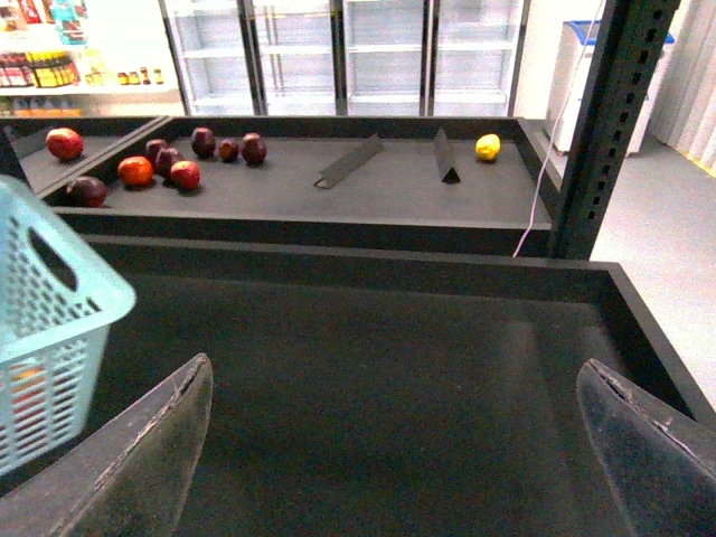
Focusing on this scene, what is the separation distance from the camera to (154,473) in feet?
0.247

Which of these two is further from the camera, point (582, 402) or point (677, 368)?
point (677, 368)

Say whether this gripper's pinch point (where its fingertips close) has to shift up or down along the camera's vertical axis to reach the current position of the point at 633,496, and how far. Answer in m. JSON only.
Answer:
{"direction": "down", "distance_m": 0.019}

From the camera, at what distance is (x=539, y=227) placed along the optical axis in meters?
0.802

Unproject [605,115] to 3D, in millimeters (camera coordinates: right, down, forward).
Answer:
(342, -218, 610)

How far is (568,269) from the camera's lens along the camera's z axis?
71.4 cm

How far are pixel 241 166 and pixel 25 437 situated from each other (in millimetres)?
1002

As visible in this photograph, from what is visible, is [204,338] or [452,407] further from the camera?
[204,338]

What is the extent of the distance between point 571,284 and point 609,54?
341 millimetres

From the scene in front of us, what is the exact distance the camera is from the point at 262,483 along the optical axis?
0.492 metres

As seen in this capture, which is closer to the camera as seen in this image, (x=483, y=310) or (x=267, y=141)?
(x=483, y=310)

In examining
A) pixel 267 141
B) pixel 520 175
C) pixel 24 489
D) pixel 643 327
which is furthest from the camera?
pixel 267 141

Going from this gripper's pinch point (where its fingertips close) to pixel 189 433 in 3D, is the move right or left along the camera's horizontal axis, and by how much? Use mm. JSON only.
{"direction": "left", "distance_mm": 41}

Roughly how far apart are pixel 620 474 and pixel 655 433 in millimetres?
15

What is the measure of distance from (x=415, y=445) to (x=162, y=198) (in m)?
0.914

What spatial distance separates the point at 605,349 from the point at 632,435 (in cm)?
65.9

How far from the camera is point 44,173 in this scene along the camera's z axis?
1.317 metres

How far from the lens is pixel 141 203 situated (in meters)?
1.113

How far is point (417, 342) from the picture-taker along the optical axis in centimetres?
67.6

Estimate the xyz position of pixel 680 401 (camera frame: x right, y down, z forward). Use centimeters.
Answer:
(36.7, 14.5, 50.2)

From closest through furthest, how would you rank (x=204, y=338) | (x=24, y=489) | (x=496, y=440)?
(x=24, y=489) → (x=496, y=440) → (x=204, y=338)

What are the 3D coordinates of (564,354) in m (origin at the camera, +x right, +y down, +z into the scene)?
(0.302, 0.118, 0.650)

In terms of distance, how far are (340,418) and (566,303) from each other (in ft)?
1.429

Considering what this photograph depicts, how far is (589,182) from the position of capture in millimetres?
660

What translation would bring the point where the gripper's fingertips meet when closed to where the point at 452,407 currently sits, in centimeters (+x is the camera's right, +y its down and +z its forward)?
(11.4, 15.1, 47.4)

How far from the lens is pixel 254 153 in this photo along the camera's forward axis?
129.3 cm

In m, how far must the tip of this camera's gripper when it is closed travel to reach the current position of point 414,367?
0.551
